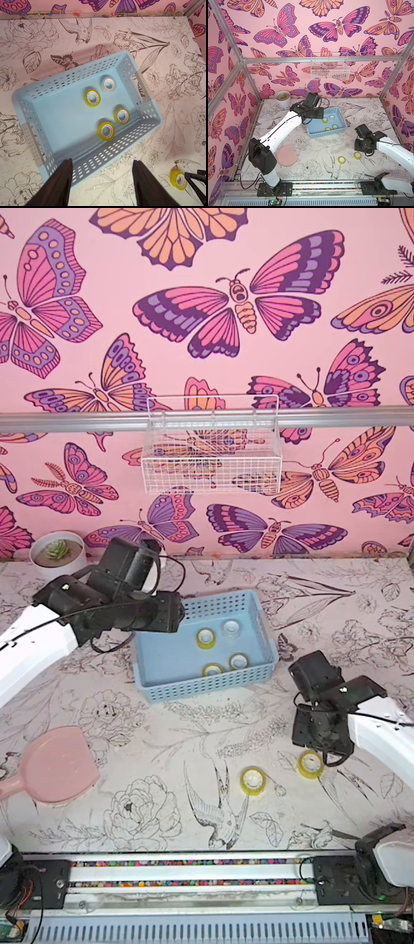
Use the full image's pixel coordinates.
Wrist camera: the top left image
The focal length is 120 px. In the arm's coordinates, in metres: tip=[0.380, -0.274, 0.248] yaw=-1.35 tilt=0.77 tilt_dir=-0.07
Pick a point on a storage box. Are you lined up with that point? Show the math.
Storage box: at (60, 114)
Going straight down, the gripper lands at: (80, 143)
Error right in the image ≈ -0.058 m
Error up in the image ≈ 0.072 m
Image right, in the arm's axes = (cos(yaw), sin(yaw)) = (cos(-1.35), sin(-1.35)) = (0.219, -0.976)
Image up, in the arm's axes = (-sin(yaw), cos(yaw)) = (0.976, 0.219)
Move = error right × image right + error up × image up = -0.058 × (0.219, -0.976) + 0.072 × (0.976, 0.219) = (0.058, 0.072) m
New position = tip + move = (0.380, -0.274) + (0.058, 0.072) = (0.438, -0.202) m
Distance to move = √(0.058² + 0.072²) = 0.092 m
Lined up (within 0.02 m)? 0.092 ≥ 0.02, so no
